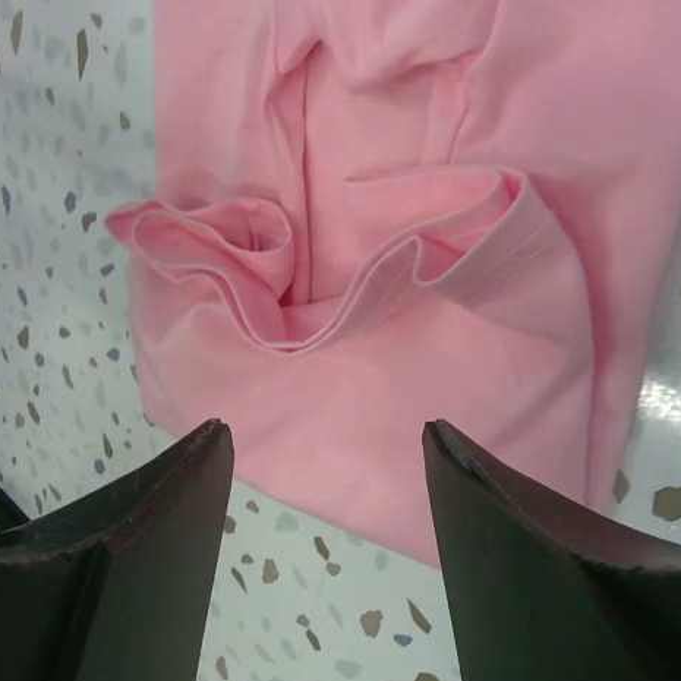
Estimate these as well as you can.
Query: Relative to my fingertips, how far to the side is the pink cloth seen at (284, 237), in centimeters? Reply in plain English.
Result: 1.9 centimeters left, more or less.
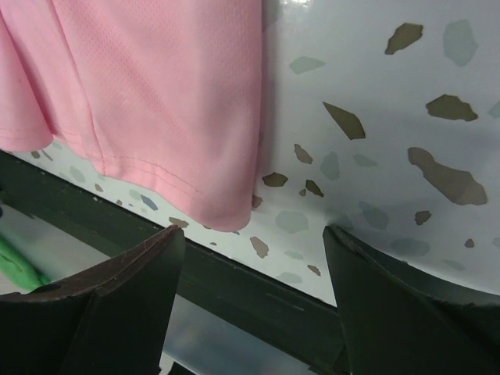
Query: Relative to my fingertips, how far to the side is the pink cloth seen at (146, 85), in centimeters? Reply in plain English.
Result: 4.6 centimeters left, more or less.
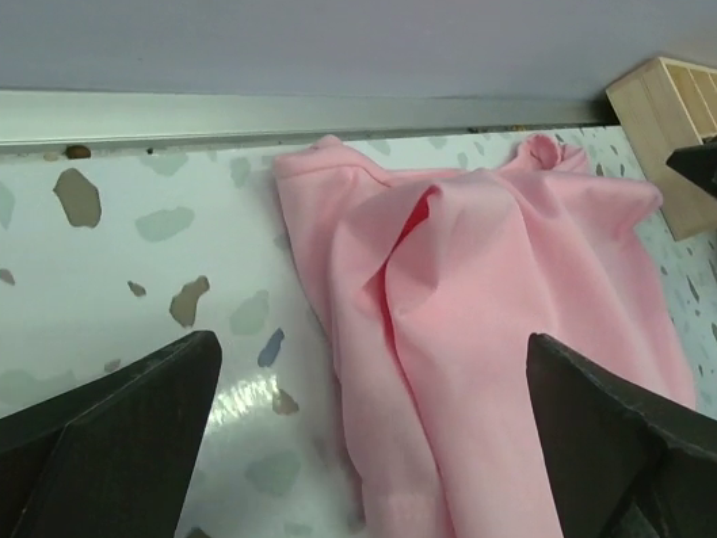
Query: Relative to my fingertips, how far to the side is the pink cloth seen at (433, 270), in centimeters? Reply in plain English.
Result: 2.1 centimeters right, more or less.
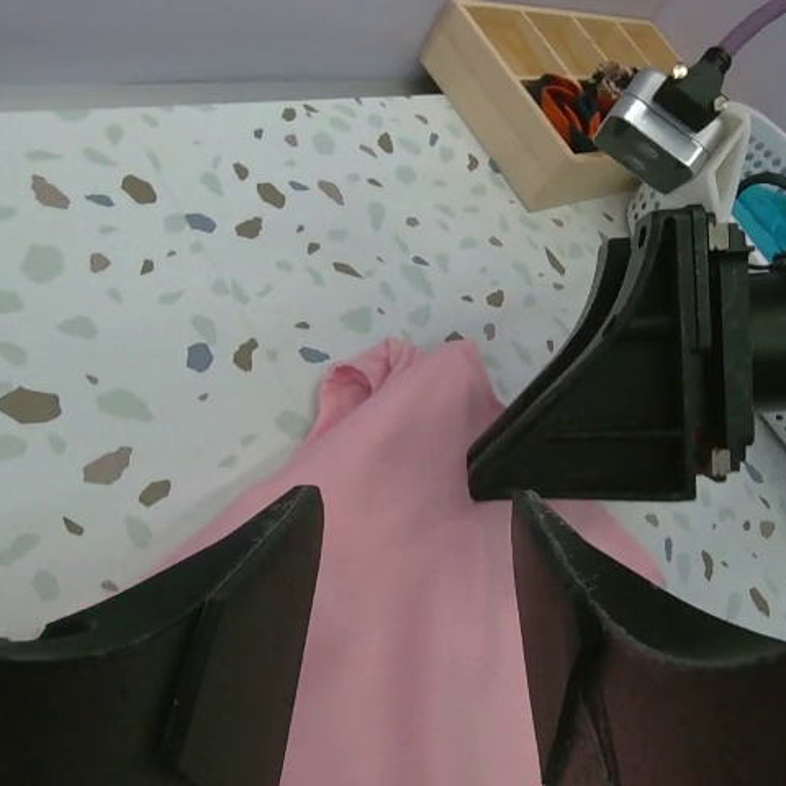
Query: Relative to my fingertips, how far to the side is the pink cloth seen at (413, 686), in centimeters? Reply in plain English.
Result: 0.6 centimeters left, more or less.
